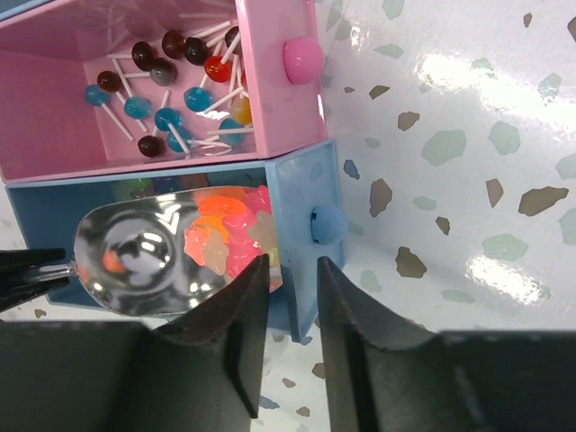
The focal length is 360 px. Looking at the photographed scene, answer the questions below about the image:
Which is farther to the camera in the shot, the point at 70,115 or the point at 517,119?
the point at 70,115

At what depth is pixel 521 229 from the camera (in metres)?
0.169

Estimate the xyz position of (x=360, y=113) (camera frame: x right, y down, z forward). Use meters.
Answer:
(0.034, -0.056, 0.183)

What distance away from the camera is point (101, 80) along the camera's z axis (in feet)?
0.711

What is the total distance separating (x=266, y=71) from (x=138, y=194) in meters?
0.152

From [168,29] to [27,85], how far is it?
90 mm

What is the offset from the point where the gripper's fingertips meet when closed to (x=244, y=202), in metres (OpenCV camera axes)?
(-0.023, -0.027, 0.024)

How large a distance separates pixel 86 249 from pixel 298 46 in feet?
0.459

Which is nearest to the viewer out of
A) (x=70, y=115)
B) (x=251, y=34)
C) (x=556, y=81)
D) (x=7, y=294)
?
(x=251, y=34)

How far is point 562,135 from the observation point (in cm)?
15.3

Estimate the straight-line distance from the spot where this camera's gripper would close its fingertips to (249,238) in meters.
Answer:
0.033

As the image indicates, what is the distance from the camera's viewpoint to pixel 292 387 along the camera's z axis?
0.250m

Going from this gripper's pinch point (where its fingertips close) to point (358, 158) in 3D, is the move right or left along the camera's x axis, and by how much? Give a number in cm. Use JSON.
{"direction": "right", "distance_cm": 3.5}

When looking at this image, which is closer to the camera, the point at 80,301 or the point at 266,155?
the point at 266,155

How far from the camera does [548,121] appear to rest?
0.504ft

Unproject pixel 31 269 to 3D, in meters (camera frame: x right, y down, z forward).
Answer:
(-0.137, 0.025, 0.182)

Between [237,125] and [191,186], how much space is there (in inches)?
2.05

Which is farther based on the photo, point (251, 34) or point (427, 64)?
point (427, 64)

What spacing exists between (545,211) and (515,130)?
4.0 centimetres

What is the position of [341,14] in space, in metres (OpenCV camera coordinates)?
(0.023, -0.102, 0.173)

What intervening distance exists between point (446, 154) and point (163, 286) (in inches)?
6.21

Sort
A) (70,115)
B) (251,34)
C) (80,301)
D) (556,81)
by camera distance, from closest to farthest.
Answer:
(251,34) → (556,81) → (80,301) → (70,115)

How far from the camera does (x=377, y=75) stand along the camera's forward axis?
6.88 inches

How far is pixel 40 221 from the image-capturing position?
0.201 metres

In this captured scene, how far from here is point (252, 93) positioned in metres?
0.122

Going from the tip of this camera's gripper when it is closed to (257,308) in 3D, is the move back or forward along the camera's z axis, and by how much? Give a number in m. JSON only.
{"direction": "back", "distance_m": 0.042}

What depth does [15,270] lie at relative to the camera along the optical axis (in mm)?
176
